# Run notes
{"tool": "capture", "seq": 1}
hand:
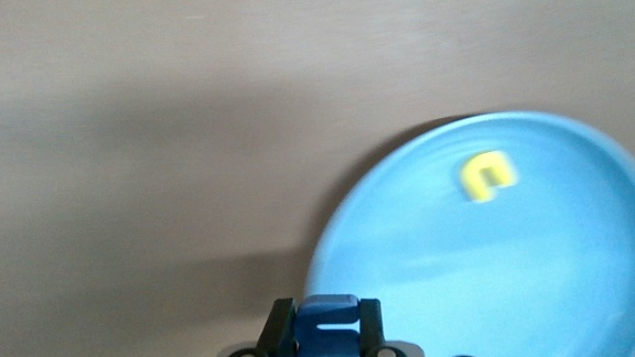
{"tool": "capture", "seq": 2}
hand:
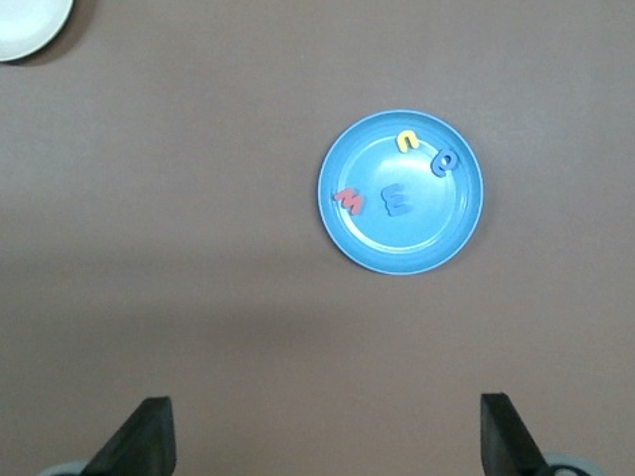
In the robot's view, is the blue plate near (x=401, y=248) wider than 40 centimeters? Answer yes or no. no
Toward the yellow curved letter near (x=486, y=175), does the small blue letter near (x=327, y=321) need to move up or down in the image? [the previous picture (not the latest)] up
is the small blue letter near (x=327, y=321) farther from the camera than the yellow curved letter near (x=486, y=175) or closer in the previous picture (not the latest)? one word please closer
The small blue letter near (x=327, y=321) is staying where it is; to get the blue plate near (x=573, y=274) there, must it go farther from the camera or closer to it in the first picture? closer
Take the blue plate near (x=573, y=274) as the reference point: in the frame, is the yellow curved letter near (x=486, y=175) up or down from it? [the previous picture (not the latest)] up
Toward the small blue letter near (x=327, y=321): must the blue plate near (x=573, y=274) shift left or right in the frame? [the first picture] left
